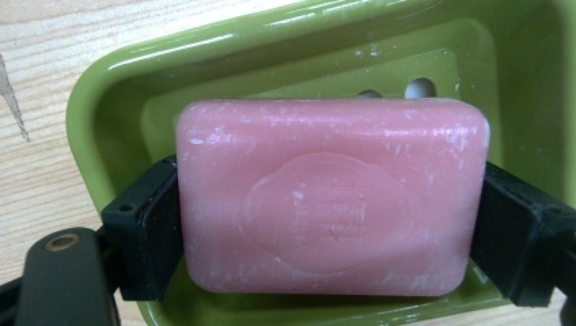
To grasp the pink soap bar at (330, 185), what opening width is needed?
0.048 meters
